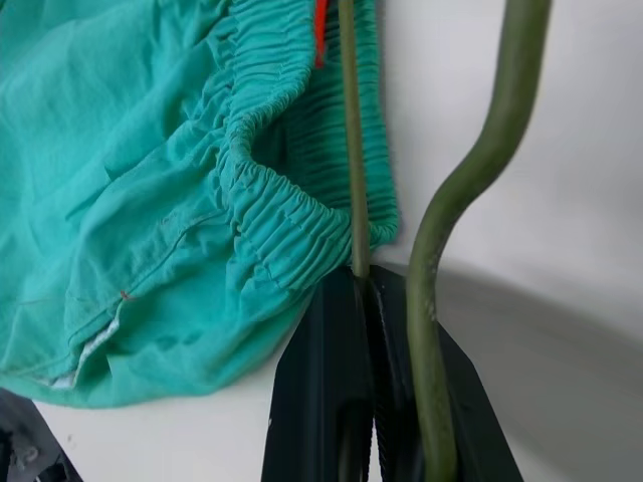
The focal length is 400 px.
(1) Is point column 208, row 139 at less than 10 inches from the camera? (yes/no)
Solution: Yes
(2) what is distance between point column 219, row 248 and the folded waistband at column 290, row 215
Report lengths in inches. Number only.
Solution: 1.4
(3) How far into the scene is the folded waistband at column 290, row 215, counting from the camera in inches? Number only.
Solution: 3.4
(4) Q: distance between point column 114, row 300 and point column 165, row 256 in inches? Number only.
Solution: 1.1
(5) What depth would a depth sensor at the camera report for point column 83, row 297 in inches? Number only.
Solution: 5.3
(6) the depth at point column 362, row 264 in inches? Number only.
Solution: 3.1
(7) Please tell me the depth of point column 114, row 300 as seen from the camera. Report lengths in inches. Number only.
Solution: 5.0
